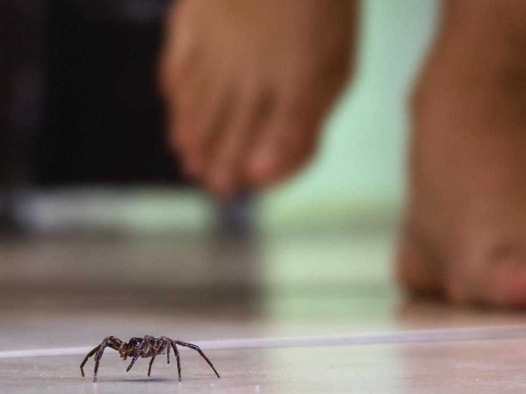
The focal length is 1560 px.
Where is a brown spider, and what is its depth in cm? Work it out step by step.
Location: (142, 351)
Edges: (86, 354), (202, 351)
Size in pixels = √((202 − 86)² + (354 − 351)²) = 116 px
Physical size ≈ 2.8 cm
Distance = focal length × physical size / size in pixels = 1560 × 2.8 / 116 = 37.7 cm
